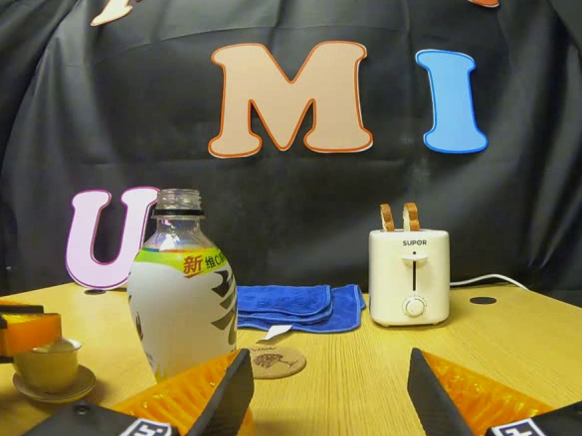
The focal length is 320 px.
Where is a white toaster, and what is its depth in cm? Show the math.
Location: (408, 290)
Opposite edges: (369, 265), (449, 265)
Size in the image = 449 − 369 = 80 px
Physical size ≈ 11.7 cm
Distance from the camera = focal length × physical size / size in the image = 320 × 11.7 / 80 = 46.8 cm
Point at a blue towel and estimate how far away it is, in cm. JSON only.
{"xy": [346, 297], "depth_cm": 59.1}
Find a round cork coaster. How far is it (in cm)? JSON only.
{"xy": [276, 360], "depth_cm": 33.9}
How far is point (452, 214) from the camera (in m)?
0.66
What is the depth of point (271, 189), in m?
0.68
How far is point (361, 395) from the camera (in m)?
0.26
